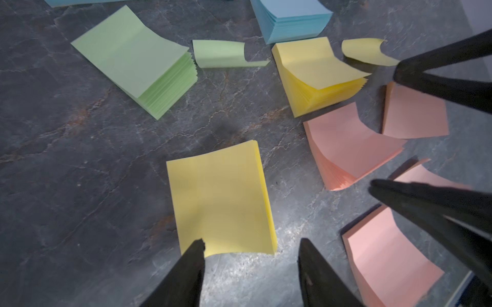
the curled page at (211,187) lateral position vs fingertips: left: 0.03 meters
gripper advance to level with the curled page at (211,187): 0.04 meters
